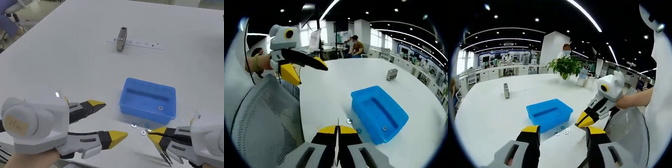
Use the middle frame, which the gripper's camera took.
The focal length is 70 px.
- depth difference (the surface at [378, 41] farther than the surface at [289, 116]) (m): 3.55
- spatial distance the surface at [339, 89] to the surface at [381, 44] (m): 5.83
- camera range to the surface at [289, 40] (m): 0.13
